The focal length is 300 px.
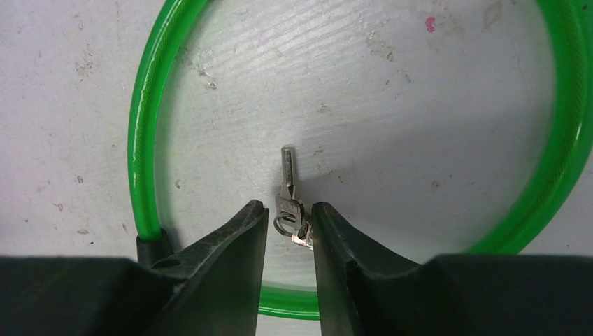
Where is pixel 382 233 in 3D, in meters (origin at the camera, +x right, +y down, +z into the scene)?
(0.044, 0.033, 0.152)

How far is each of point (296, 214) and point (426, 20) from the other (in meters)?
0.103

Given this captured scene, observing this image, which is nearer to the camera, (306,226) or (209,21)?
(209,21)

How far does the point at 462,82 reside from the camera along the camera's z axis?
11.8 cm

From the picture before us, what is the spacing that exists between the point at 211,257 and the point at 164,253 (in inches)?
4.96

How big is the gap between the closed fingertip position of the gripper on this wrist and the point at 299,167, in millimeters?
19

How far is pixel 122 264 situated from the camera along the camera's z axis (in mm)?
33

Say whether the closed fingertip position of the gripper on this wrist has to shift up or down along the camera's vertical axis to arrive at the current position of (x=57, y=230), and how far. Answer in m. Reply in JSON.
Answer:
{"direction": "down", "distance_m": 0.029}

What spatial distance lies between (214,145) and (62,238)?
164mm

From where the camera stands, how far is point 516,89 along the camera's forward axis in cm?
11.4

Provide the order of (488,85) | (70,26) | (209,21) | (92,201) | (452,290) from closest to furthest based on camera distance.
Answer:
1. (452,290)
2. (488,85)
3. (209,21)
4. (70,26)
5. (92,201)

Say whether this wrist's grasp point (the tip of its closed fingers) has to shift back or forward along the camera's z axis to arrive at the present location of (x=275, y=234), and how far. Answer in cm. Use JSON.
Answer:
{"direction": "forward", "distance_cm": 2.2}

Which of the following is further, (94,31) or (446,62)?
(94,31)

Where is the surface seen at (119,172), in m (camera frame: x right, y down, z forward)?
(-0.108, 0.003, 0.187)

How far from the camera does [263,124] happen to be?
0.486 ft

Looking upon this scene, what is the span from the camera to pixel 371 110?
5.18 inches

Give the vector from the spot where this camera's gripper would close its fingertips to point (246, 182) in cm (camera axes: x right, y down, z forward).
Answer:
(-2.3, -1.0, 1.4)

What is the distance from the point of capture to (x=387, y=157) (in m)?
0.137

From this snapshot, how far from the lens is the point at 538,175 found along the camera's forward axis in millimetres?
120

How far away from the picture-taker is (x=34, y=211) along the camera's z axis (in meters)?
0.226

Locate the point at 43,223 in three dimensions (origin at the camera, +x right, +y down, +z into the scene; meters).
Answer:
(-0.191, 0.043, 0.229)

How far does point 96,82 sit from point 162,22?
0.067m

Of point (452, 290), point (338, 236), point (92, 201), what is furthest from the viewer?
point (92, 201)

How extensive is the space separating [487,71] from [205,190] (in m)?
0.146

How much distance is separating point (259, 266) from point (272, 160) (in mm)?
53

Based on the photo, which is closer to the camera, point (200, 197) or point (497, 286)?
point (497, 286)

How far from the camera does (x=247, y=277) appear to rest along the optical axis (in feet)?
0.308
